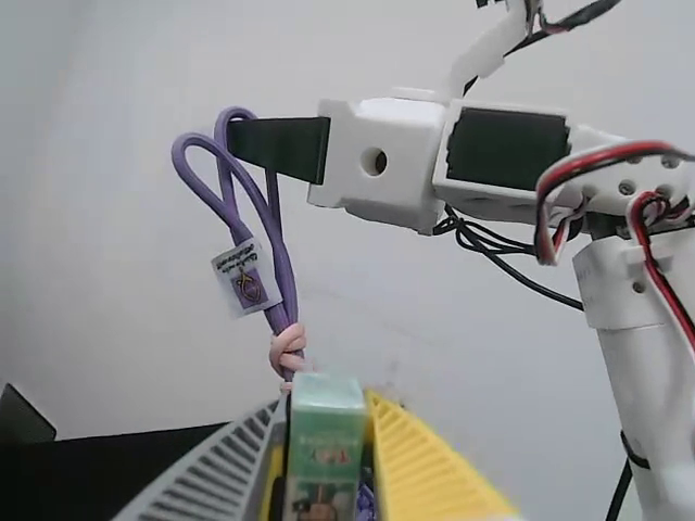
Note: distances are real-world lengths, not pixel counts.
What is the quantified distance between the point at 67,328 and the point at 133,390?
0.316m

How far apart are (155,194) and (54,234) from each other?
403 mm

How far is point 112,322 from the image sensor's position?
1.218 meters

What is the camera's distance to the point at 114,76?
4.244 ft

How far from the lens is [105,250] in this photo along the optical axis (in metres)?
1.262

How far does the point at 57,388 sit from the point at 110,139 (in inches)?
26.37

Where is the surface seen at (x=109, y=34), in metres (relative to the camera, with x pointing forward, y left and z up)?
(1.310, 0.600, 0.585)

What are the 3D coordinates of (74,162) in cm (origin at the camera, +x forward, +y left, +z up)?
(135.4, 71.5, 25.4)

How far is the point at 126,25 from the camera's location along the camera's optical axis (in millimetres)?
1280

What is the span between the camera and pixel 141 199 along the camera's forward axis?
1213 mm

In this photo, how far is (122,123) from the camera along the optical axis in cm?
127.0

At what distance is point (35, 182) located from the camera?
143.7 centimetres

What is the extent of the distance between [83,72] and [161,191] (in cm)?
47.9

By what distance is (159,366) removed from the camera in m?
1.108
